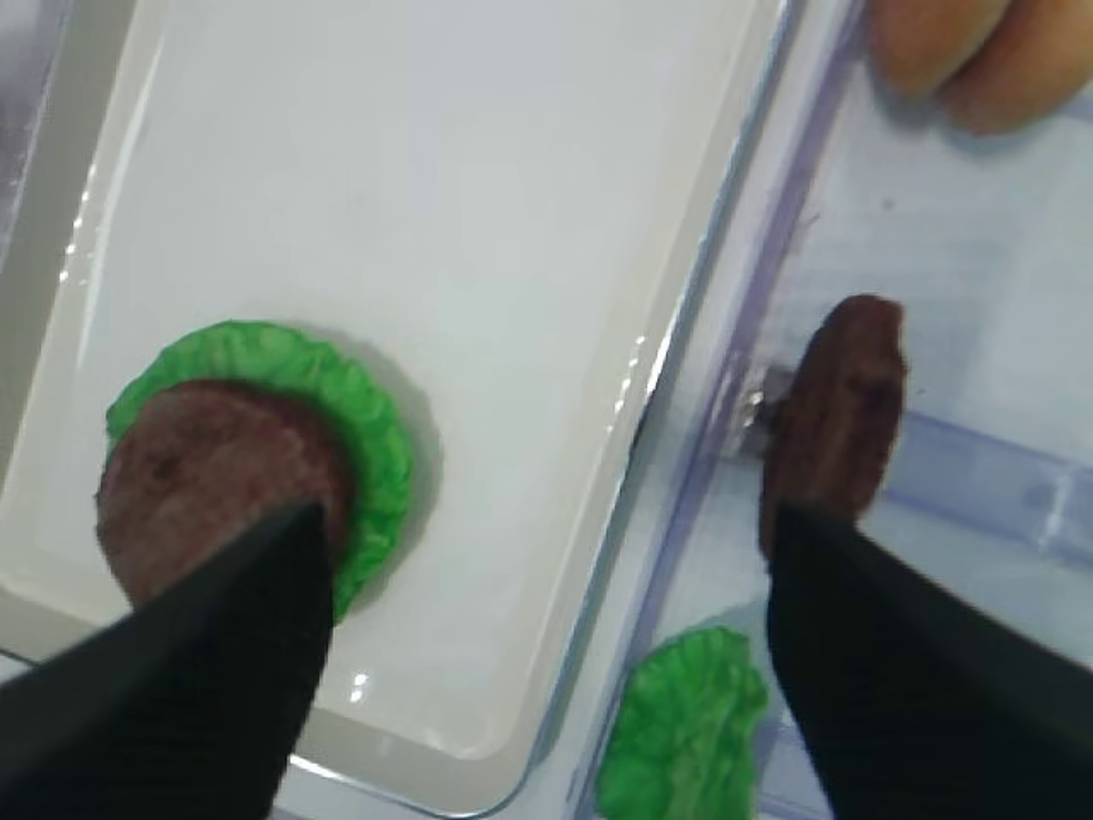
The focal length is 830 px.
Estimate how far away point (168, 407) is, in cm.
29.1
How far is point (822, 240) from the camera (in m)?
0.31
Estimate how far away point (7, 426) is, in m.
0.35
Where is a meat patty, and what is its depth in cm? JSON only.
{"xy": [214, 453], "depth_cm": 29.1}
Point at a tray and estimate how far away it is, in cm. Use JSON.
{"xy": [468, 192], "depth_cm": 31.8}
